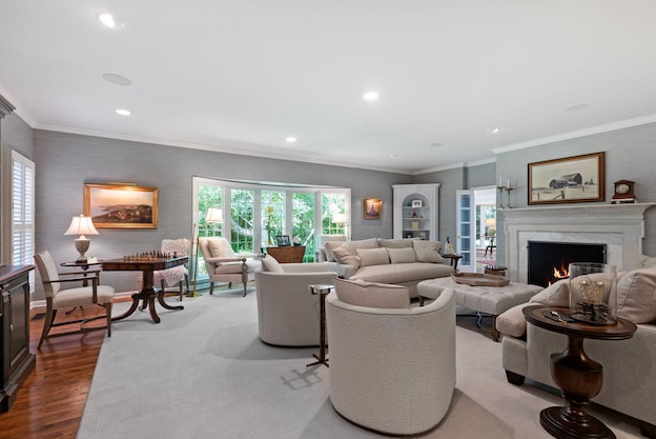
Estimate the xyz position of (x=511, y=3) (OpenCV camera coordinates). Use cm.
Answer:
(118, -139, 208)

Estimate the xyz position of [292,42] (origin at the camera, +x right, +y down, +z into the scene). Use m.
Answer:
(-0.28, -1.40, 2.54)

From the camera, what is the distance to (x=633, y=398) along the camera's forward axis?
1.93 m

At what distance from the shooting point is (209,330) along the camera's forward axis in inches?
145

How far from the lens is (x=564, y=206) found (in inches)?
201

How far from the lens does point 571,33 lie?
2413 mm

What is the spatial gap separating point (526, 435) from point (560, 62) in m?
2.97

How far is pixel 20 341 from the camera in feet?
8.28

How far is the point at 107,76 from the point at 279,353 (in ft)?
10.4

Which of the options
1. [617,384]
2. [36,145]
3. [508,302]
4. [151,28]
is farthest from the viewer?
[36,145]

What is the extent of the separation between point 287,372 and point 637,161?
5362 mm

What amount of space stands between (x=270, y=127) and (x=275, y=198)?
7.85 ft

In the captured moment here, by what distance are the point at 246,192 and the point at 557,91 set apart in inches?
209

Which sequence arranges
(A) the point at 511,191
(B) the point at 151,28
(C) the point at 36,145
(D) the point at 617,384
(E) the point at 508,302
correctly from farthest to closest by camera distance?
(A) the point at 511,191
(C) the point at 36,145
(E) the point at 508,302
(B) the point at 151,28
(D) the point at 617,384

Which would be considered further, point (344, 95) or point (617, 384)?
point (344, 95)

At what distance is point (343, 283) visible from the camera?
2110mm

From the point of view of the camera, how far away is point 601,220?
4.73 metres

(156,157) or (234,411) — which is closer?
(234,411)

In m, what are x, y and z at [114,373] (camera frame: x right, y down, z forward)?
(-1.77, 1.27, 2.63)

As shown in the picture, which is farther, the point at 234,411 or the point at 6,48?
the point at 6,48

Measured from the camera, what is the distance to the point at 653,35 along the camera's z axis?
2.44 meters

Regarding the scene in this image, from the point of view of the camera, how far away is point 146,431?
1.90 m

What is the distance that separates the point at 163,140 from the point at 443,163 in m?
5.97
